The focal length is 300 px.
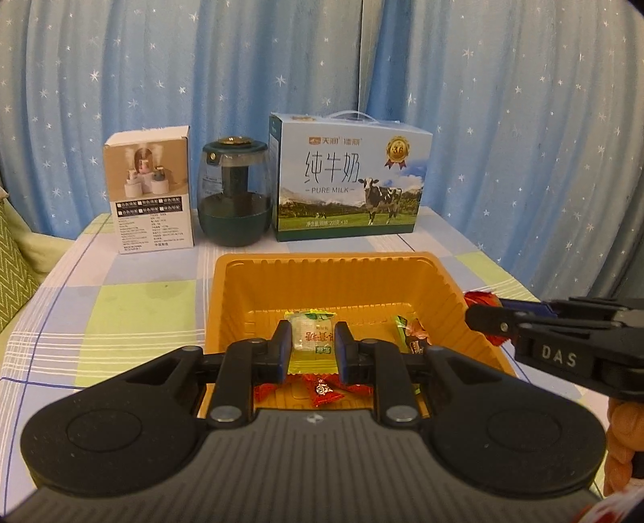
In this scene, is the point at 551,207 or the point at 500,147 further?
the point at 551,207

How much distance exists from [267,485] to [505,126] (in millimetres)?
872

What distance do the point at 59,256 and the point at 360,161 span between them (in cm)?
95.2

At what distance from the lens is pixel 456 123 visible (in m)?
0.643

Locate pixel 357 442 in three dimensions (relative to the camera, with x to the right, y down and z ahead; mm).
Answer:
(9, 38, 51)

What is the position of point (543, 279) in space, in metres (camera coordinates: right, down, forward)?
(0.877, 0.094, 0.901)

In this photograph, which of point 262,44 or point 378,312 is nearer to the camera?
point 378,312

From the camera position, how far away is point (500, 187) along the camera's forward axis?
0.716 metres

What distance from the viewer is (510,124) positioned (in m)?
0.623

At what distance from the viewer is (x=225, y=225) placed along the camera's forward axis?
1.466 ft

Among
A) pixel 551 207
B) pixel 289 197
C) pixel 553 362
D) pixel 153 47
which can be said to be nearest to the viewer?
pixel 553 362

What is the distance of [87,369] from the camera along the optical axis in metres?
0.241

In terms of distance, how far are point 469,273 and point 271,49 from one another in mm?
670

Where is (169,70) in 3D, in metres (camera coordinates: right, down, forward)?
(-0.363, -0.462, 0.588)

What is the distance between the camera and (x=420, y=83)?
57.3 centimetres

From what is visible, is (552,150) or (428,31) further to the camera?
(552,150)

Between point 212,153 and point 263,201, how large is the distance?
113 millimetres

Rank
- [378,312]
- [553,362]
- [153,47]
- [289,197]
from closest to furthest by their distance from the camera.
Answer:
[553,362] → [378,312] → [289,197] → [153,47]

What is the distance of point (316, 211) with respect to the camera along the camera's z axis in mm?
499

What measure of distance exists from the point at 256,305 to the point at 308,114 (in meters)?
0.432

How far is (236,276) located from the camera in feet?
1.075

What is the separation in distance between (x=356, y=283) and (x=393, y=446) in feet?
1.036

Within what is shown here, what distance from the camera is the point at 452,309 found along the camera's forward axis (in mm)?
314
